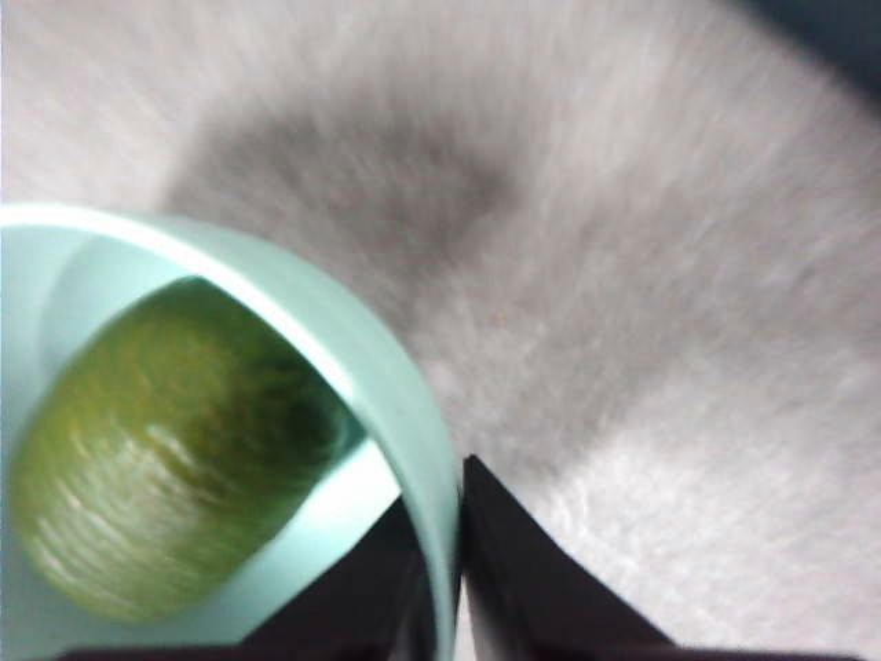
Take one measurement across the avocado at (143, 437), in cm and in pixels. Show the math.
Physical size ≈ 5.0 cm
Edges: (68, 362), (256, 550)
Size in pixels = sqrt((256 - 68)^2 + (550 - 362)^2) = 266 px
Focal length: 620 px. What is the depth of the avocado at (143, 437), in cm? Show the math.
Depth = focal length * physical size / size in pixels = 620 * 5.0 / 266 = 11.7 cm
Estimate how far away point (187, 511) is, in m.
0.110
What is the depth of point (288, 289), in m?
0.099
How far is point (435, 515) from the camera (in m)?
0.092
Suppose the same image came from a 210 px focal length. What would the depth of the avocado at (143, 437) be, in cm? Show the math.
Depth = focal length * physical size / size in pixels = 210 * 5.0 / 266 = 3.9 cm
